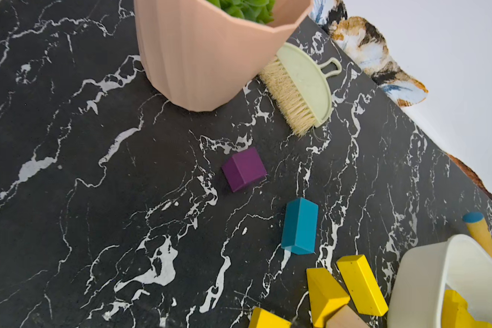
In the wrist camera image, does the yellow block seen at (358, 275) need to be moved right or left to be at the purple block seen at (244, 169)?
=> left
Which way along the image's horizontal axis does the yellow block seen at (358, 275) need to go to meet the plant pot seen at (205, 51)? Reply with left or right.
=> left
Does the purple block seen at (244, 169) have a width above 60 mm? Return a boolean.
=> false
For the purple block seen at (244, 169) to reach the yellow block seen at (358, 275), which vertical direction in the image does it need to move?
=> down
